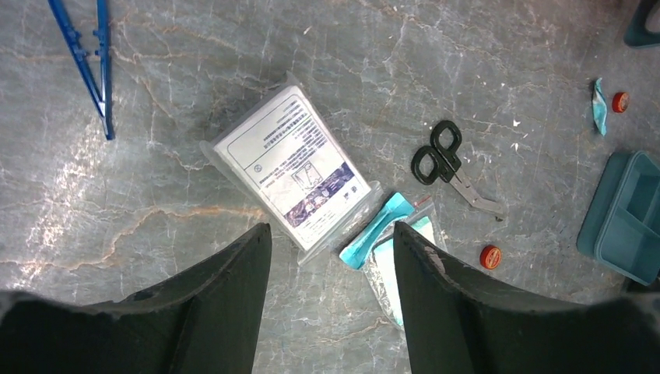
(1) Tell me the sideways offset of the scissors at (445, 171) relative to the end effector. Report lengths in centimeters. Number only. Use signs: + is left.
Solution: -10.6
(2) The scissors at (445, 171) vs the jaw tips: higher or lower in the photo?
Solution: higher
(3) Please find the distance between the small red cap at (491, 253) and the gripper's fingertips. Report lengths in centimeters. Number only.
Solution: 27.7
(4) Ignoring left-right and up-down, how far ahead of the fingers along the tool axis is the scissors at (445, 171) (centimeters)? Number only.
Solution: 13.0
